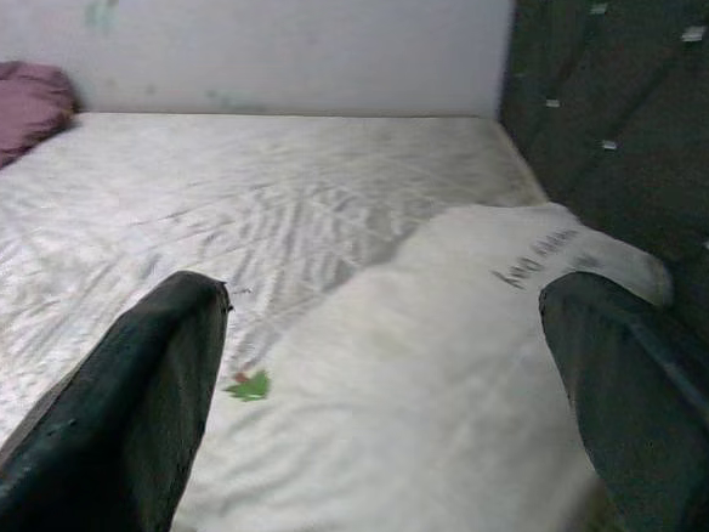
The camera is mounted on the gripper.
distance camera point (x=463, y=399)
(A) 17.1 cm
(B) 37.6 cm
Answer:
B
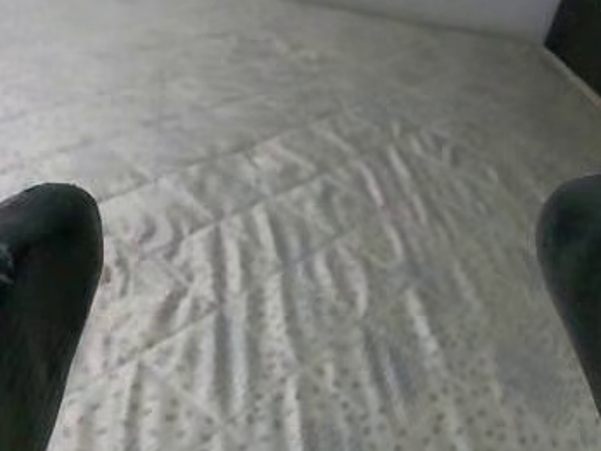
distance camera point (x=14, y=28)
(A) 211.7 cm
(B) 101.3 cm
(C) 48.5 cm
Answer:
B
